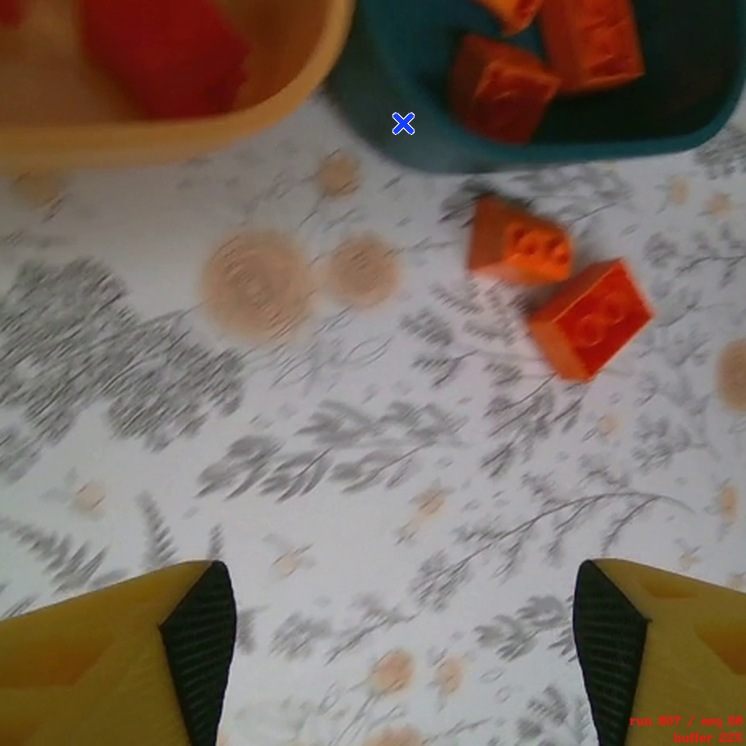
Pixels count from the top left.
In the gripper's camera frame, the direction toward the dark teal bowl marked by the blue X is up.
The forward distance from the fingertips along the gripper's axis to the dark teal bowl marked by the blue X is 0.140 m.
